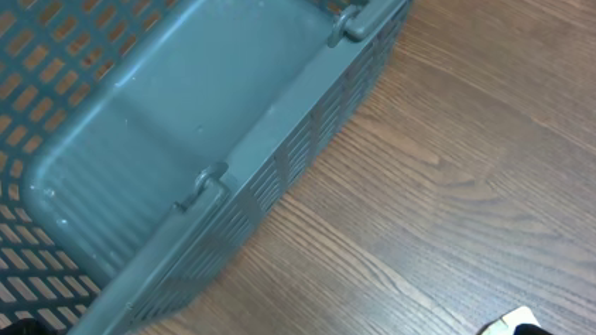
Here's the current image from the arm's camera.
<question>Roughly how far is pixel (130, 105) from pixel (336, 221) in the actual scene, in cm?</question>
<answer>around 25.6 cm</answer>
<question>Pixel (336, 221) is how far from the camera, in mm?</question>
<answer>around 468 mm</answer>
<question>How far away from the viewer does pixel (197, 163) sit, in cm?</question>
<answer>around 47.8 cm</answer>
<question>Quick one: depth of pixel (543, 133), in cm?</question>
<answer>around 48.3 cm</answer>
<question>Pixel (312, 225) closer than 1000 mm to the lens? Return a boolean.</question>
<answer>true</answer>
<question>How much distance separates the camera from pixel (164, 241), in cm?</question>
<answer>around 18.5 cm</answer>
